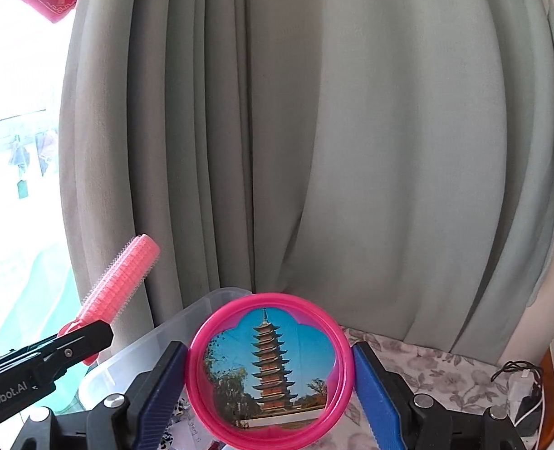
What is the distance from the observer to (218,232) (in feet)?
1.882

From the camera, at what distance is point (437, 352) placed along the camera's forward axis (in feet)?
1.523

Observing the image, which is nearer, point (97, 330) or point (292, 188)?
point (97, 330)

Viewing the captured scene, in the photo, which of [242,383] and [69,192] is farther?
[69,192]

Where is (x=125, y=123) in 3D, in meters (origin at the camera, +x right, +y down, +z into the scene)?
(-0.181, -0.133, 0.291)

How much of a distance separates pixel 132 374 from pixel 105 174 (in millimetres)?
257

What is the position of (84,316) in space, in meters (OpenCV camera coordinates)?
(-0.124, 0.054, 0.141)

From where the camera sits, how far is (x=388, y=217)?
1.474 feet

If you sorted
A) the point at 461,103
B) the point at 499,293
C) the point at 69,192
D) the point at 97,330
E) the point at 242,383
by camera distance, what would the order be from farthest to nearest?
the point at 499,293 → the point at 461,103 → the point at 69,192 → the point at 97,330 → the point at 242,383

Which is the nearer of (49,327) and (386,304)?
(386,304)

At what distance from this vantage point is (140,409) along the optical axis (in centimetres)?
6.2

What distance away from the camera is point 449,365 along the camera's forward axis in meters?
0.438

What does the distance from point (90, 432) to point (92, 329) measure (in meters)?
0.104

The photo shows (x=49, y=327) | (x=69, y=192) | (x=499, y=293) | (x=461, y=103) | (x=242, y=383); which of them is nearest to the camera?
(x=242, y=383)

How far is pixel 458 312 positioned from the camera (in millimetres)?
417

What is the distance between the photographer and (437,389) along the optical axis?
1.259 ft

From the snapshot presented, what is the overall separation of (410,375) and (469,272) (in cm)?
22.3

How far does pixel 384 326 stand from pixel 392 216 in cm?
24.0

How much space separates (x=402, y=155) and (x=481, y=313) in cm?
32.0

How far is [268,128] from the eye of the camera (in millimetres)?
505

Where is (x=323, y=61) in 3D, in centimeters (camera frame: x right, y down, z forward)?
(7.8, -27.5, 40.4)

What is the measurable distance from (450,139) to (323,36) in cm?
26.0

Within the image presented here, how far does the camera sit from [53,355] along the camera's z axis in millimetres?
93
